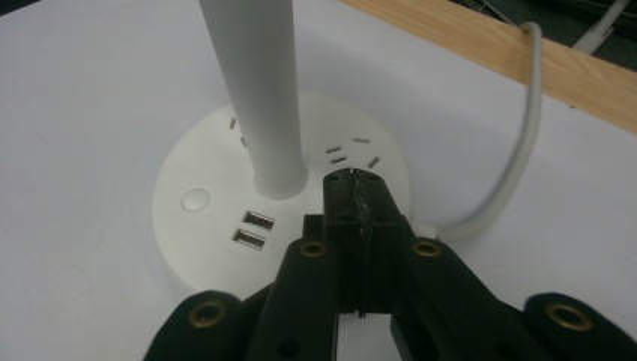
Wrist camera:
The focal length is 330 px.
Question: How much greater is the camera distance to the point at <101, 324> than to the point at <367, 217>?
a) 10.4 centimeters b) 6.2 centimeters
Answer: b)

Question: Guess how far the round button @ <196, 199> is from the lens.
a) 3.1 centimeters b) 6.7 centimeters c) 14.2 centimeters
Answer: c)

Question: Looking at this photo, what's the depth of the stem @ <256, 91>?
a) 9.6 centimeters b) 2.1 centimeters c) 4.5 centimeters d) 1.0 centimeters
Answer: a)

Question: Which lies at the greater depth: the point at <229, 125> or the point at <352, 304>?
a) the point at <352, 304> b) the point at <229, 125>
Answer: b)

Question: From where this photo was taken, how far away is the point at <478, 94>?
a) 11.0 centimeters b) 21.6 centimeters
Answer: b)

Question: Please report the distance between the lens and the point at <386, 289>.
a) 5.0 centimeters b) 7.9 centimeters
Answer: b)

Question: how far away is the point at <478, 94> from the stem @ <256, 91>
a) 11.6 centimeters b) 7.6 centimeters c) 17.6 centimeters
Answer: c)

